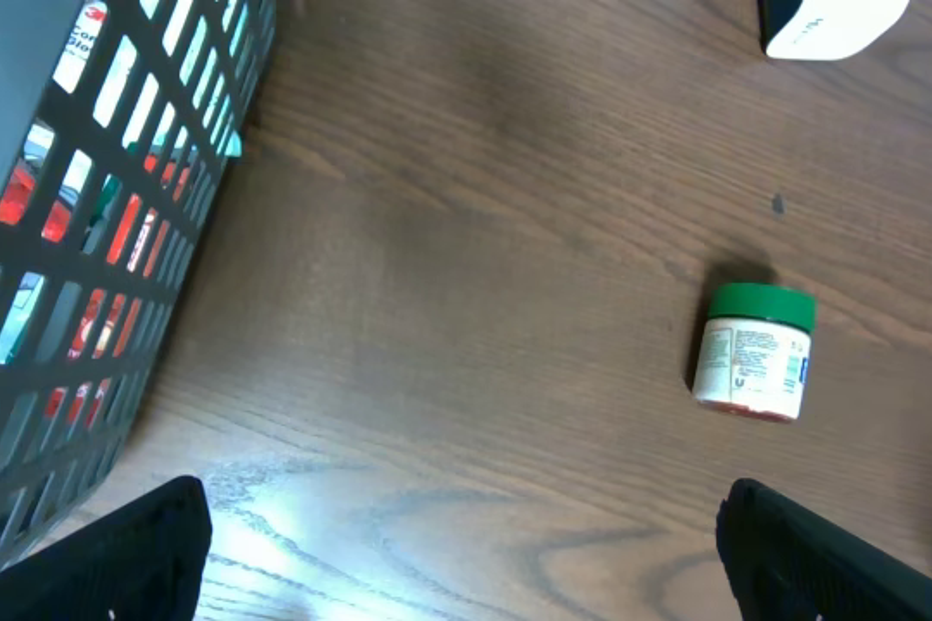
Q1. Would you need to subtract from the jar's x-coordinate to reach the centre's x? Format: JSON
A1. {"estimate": "yes"}

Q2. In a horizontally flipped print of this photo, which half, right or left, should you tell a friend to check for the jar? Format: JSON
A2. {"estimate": "left"}

